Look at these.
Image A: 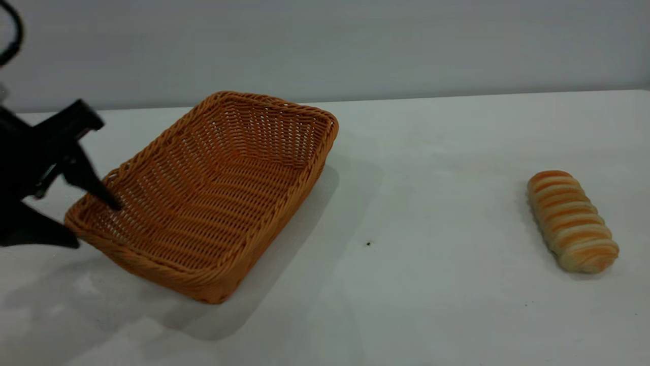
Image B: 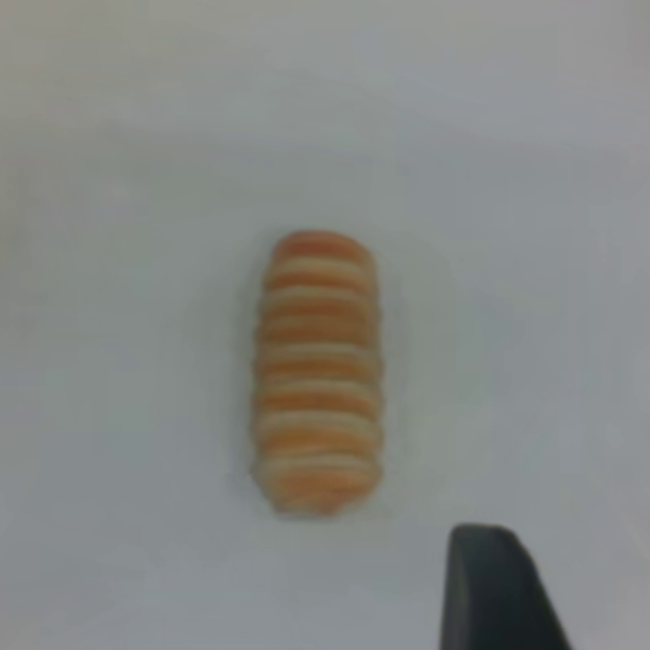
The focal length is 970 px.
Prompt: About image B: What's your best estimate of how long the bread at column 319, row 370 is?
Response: 14.4 centimeters.

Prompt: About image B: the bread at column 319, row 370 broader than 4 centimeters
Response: Yes.

